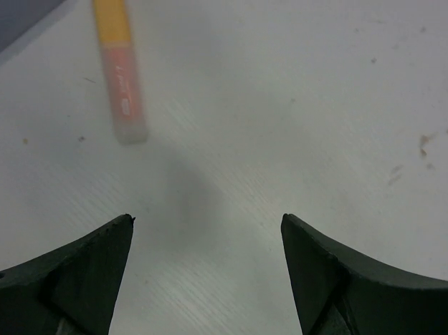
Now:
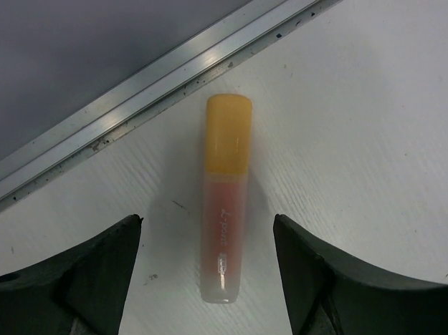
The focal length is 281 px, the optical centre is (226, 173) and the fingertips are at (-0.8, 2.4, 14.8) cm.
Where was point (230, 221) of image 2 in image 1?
[124, 74]
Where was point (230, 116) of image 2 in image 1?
out of view
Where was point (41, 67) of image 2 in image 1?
out of view
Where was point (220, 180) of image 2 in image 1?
[112, 45]
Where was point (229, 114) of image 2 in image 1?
out of view
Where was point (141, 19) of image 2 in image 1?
out of view
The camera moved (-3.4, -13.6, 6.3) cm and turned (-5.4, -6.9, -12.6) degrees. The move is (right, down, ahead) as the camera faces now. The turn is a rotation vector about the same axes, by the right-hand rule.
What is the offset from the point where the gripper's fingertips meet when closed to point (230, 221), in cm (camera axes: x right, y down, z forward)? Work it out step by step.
Same point in image 1: (124, 74)
Lens distortion: small
Without the rotation = (124, 74) rotated by (5.4, 6.9, 12.6) degrees = (184, 30)
Shift in y = 30 − 221 = -191 px
Pixels from centre = 30 − 173 = -143 px
Depth = (focal length × move down − pixels from centre × move ahead) / shift = (281 × (-13.6) − (-143) × 6.3) / (-191) = (-3821.6 − (-900.9)) / (-191) = -2920.7 / (-191) = 15.3 cm
Right of the camera = (x − centre x) × depth / focal length = (230 − 226) × 15.3 / 281 = 0.2 cm
Down from the camera = (y − centre y) × depth / focal length = (221 − 173) × 15.3 / 281 = 2.6 cm
Offset = (right, down, depth) − fingertips = (0.2, 2.6, 15.3) − (-0.8, 2.4, 14.8) = (1.0, 0.2, 0.5) cm
Between the fingers? yes
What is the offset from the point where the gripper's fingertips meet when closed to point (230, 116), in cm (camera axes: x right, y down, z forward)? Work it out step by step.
Same point in image 1: out of view, so can't triangulate
Estimated depth ≈ 14.1 cm
Right of the camera = (x − centre x) × depth / focal length = (230 − 226) × 14.1 / 281 = 0.2 cm
Down from the camera = (y − centre y) × depth / focal length = (116 − 173) × 14.1 / 281 = -2.9 cm
Offset = (right, down, depth) − fingertips = (0.2, -2.9, 14.1) − (-0.8, 2.4, 14.8) = (1.0, -5.3, -0.7) cm
Between the fingers? no
